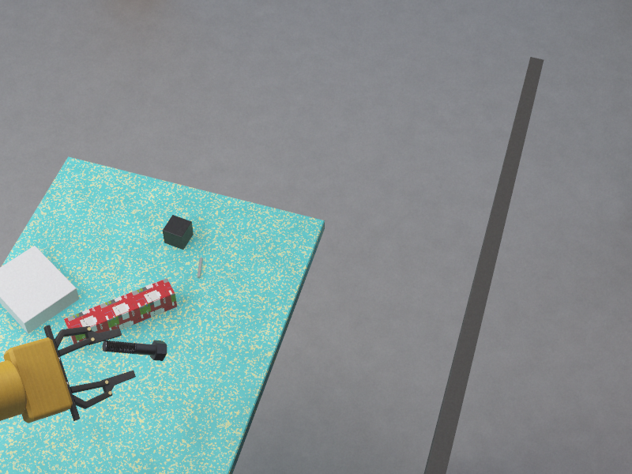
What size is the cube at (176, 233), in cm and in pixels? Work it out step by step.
Real size ≈ 5.2 cm
Edge pixels: (173, 245), (182, 218)
Size in pixels = √((182 − 173)² + (245 − 218)²) = 28 px
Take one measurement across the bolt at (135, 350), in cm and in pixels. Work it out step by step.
Real size ≈ 8.6 cm
Edge pixels: (103, 350), (166, 350)
Size in pixels = 166 − 103 = 63 px
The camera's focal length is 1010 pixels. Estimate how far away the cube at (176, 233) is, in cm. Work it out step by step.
Distance from the camera = focal length × real size ÷ size in pixels = 1010 × 5.2 ÷ 28 = 187.6 cm
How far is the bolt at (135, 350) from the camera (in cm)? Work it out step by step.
Distance from the camera = focal length × real size ÷ size in pixels = 1010 × 8.6 ÷ 63 = 137.9 cm
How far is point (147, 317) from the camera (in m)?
1.762
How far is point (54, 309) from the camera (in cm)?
175.4
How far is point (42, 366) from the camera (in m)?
1.305
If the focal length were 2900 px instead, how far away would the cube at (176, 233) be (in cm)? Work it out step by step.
Distance from the camera = focal length × real size ÷ size in pixels = 2900 × 5.2 ÷ 28 = 538.6 cm
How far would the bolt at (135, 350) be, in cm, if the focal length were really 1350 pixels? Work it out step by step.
Distance from the camera = focal length × real size ÷ size in pixels = 1350 × 8.6 ÷ 63 = 184.3 cm
